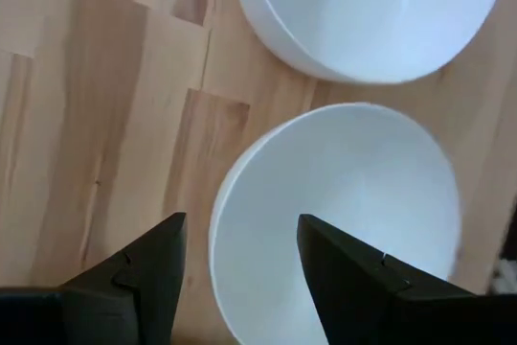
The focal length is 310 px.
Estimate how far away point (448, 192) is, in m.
0.185
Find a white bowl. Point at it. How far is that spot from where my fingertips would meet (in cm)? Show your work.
Where the fingertips would meet: at (248, 229), depth ≈ 11.0 cm
White bowl: at (348, 166), depth ≈ 19.3 cm
Forward = object depth - fingertip depth = 19.3 - 11.0 = 8.3 cm
Right of the fingertips ≈ 7.0 cm
Down from the fingertips ≈ -2.4 cm
Total distance = √(forward² + right² + down²) = √(8.3² + 7.0² + (-2.4)²) = 11.1 cm
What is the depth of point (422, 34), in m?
0.201
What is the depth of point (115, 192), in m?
0.196
